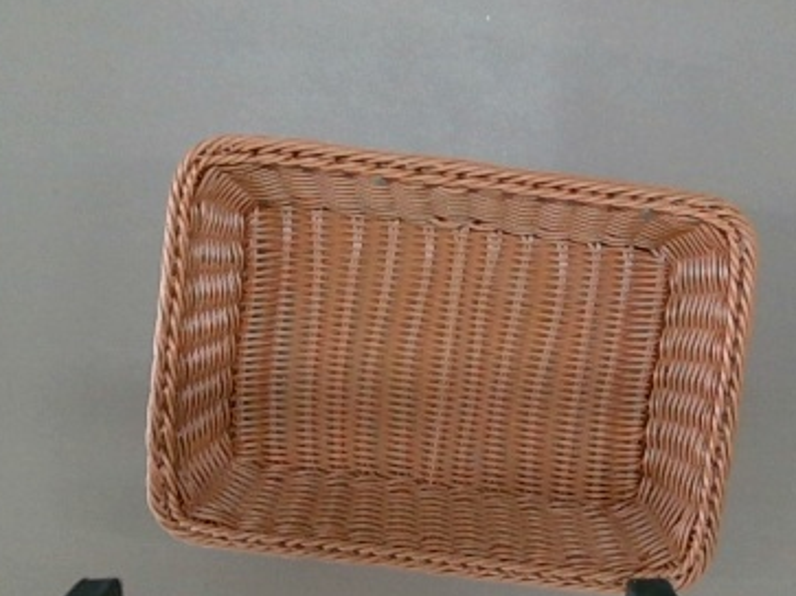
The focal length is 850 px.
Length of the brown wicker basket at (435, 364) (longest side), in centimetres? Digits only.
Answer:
34.1
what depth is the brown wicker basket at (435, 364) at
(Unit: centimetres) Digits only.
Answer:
55.7
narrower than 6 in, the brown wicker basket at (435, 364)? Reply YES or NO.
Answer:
NO
